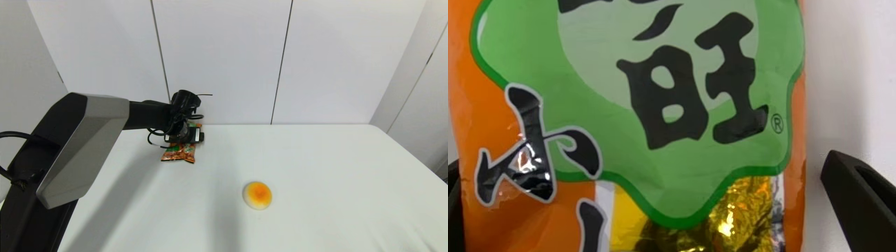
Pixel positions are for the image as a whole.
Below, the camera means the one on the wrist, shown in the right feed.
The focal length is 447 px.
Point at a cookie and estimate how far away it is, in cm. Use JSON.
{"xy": [627, 173], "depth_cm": 8.4}
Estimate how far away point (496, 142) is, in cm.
9.1
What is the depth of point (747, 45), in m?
0.090
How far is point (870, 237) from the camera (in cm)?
9.8
